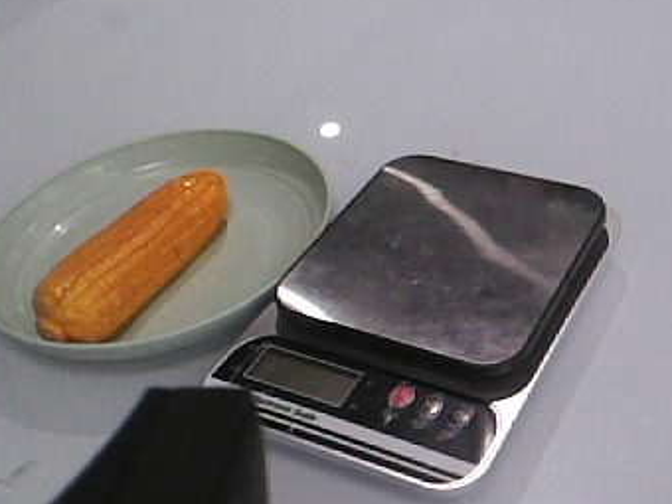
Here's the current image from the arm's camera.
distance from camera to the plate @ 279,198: 59.6 cm.
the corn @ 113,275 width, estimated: 4.4 cm.
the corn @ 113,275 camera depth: 50.1 cm.
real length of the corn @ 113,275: 13.0 cm.
